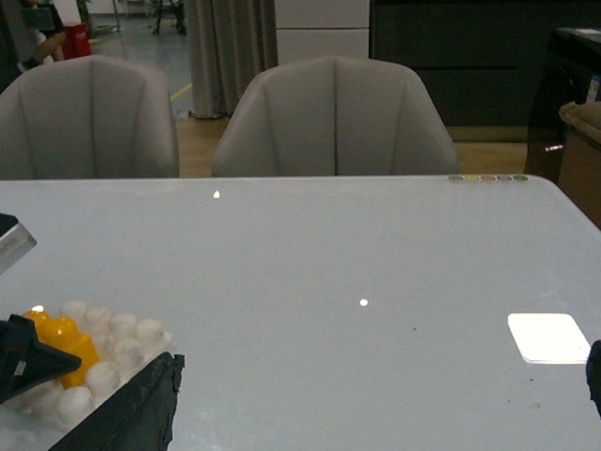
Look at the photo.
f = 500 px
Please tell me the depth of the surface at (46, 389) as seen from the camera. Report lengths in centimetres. 41.0 centimetres
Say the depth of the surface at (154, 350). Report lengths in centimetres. 46.3 centimetres
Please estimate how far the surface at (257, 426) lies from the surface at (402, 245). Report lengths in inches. 13.7 inches
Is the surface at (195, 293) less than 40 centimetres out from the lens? no
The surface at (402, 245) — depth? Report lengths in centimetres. 67.2 centimetres
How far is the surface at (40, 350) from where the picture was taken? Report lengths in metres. 0.380 metres
